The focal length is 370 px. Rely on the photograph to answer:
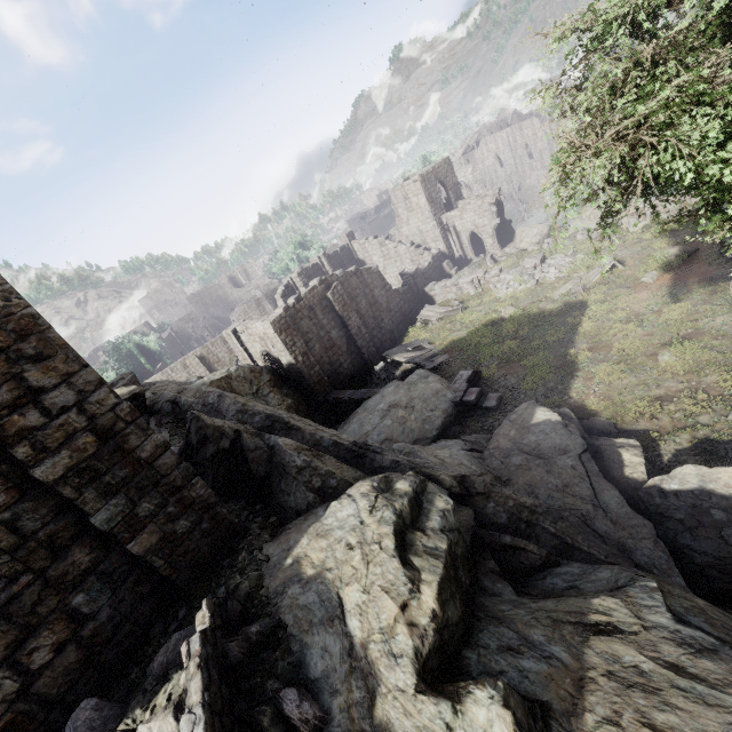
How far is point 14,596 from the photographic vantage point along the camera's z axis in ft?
15.1

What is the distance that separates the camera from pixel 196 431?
8695 mm

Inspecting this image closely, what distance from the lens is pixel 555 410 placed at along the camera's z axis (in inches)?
511

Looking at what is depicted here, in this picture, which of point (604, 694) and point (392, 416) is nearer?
point (604, 694)

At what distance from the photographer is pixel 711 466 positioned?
959 cm

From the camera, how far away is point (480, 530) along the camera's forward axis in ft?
21.5

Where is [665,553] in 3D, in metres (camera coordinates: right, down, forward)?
(5.69, 3.56, 6.97)

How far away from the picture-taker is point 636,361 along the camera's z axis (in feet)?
46.0

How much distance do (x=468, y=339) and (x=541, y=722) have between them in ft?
66.3

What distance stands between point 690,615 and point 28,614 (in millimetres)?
8188

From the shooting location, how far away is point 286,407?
19297 millimetres

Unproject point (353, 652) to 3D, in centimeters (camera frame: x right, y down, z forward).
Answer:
(-14, 327, 417)

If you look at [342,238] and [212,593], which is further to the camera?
[342,238]

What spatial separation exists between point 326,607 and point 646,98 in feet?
32.2

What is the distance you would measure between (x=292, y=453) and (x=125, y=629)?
11.8 feet

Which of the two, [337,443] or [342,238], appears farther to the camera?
[342,238]

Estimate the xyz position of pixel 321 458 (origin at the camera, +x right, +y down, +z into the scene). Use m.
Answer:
(-0.96, 2.02, 8.02)

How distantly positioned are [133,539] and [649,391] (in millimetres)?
15059

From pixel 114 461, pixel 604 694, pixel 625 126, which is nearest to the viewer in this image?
pixel 604 694

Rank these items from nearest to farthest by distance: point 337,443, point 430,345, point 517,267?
point 337,443 → point 430,345 → point 517,267

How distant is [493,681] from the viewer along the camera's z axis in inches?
135

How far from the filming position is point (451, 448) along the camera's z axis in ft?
42.6

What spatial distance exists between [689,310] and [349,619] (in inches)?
690
